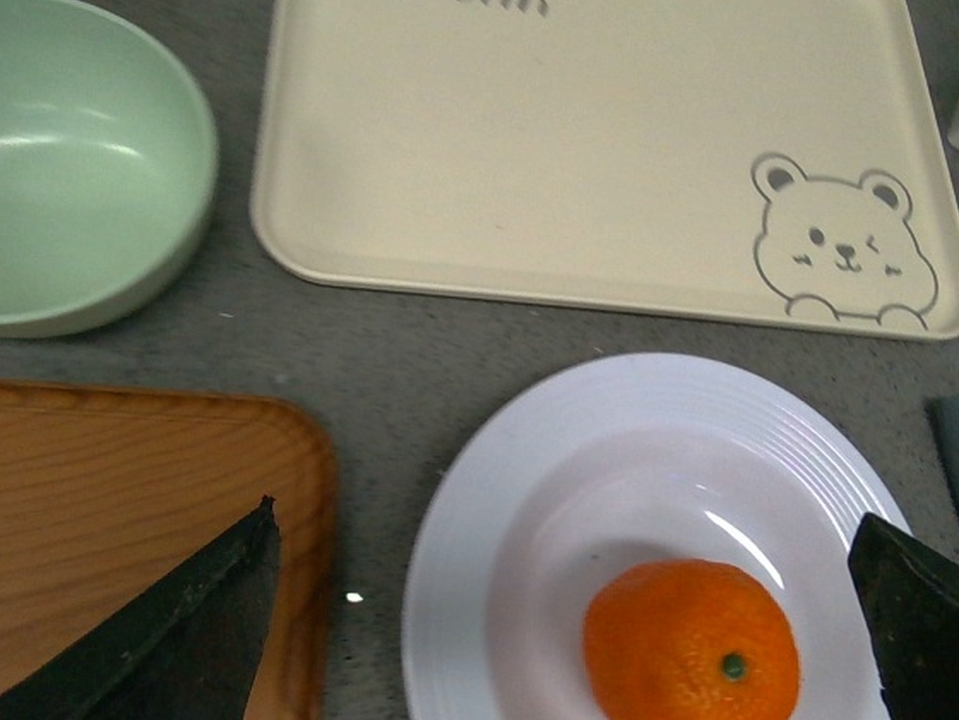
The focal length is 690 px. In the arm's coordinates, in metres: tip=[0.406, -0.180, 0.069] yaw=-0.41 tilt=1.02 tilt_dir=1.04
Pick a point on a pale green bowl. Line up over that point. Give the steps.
Pale green bowl: at (53, 163)
Going straight down, the gripper lands at: (424, 665)
Error right in the picture ≈ -0.172 m
Error up in the picture ≈ 0.192 m
Picture right, in the arm's axes = (cos(yaw), sin(yaw)) = (cos(-0.41), sin(-0.41)) = (0.917, -0.399)
Picture up, in the arm's axes = (-sin(yaw), cos(yaw)) = (0.399, 0.917)
Move = error right × picture right + error up × picture up = -0.172 × (0.917, -0.399) + 0.192 × (0.399, 0.917) = (-0.081, 0.245) m
New position = tip + move = (0.406, -0.180) + (-0.081, 0.245) = (0.325, 0.065) m
Length of the move = √((-0.081)² + 0.245²) = 0.258 m
Lined up to begin with (within 0.02 m)? 0.258 ≥ 0.02, so no
